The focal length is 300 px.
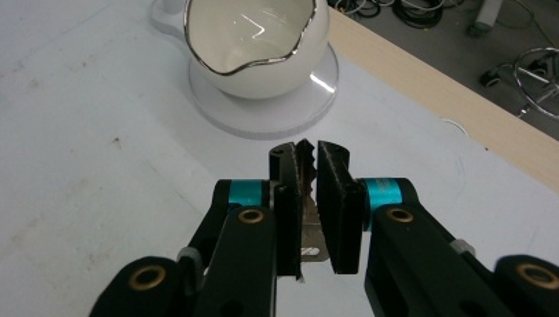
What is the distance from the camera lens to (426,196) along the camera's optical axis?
0.29 metres

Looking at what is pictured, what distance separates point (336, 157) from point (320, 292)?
0.629 feet

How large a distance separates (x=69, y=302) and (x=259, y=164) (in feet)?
0.64

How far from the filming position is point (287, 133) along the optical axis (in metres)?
0.30

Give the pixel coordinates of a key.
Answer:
(307, 172)

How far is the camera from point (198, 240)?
72mm

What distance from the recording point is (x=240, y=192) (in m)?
0.09

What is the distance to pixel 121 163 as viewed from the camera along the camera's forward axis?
0.29 m

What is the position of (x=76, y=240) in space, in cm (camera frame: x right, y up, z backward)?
(-18.0, -7.3, -26.0)

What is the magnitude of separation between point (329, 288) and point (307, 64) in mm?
192

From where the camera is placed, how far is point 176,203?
27.8 cm

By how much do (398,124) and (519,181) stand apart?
127 millimetres

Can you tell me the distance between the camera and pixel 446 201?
286mm

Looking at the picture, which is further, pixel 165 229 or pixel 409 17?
pixel 409 17

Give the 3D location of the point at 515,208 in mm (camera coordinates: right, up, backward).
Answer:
(224, -48, -285)

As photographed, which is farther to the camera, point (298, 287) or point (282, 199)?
point (298, 287)

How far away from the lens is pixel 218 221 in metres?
0.08

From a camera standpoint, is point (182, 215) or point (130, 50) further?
point (130, 50)
